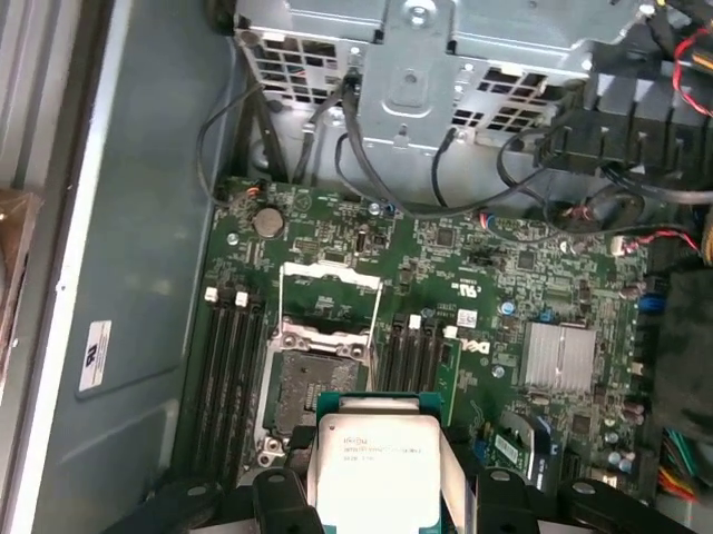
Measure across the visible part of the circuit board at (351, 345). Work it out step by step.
Physical size ≈ 30.2 cm
Edges: (194, 326), (631, 379)
Apparent size = √((631 − 194)² + (379 − 326)²) = 440 px
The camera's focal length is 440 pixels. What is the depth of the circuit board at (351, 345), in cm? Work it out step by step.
Distance = focal length × physical size ÷ apparent size = 440 × 30.2 ÷ 440 = 30.2 cm
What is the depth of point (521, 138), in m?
0.33
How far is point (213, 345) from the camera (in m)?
0.30
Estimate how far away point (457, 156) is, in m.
0.32
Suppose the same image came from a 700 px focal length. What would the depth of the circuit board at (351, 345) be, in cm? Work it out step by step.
Distance = focal length × physical size ÷ apparent size = 700 × 30.2 ÷ 440 = 48.0 cm
